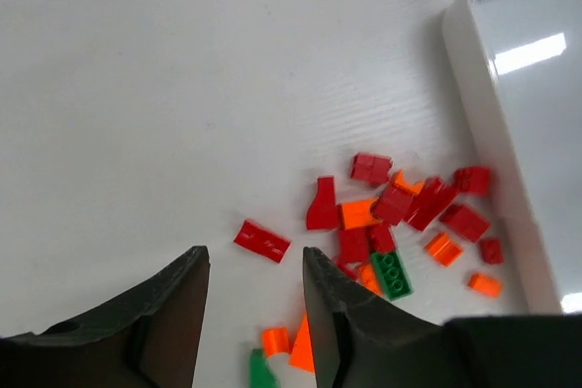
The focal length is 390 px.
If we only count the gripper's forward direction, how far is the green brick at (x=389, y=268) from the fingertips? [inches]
The green brick at (x=389, y=268): 1.6 in.

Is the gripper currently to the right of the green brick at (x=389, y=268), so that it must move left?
No

